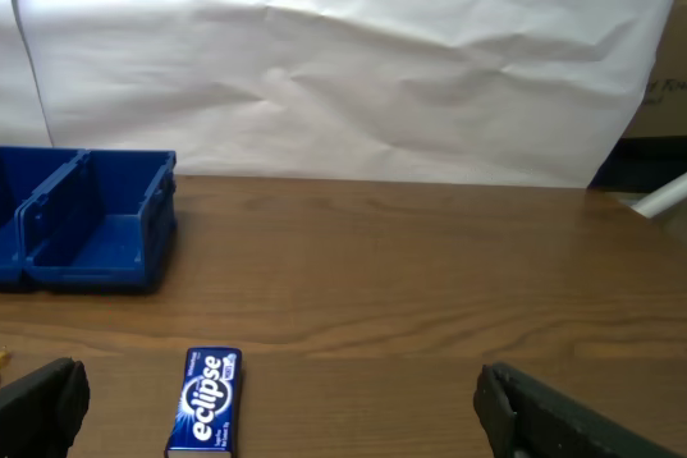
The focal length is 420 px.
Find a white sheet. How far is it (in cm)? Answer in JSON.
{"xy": [392, 90], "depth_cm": 55.1}
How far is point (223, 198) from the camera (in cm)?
54.8
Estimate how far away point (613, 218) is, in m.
0.569
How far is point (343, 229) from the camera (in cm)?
49.9
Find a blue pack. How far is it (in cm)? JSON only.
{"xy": [204, 433], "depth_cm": 23.7}
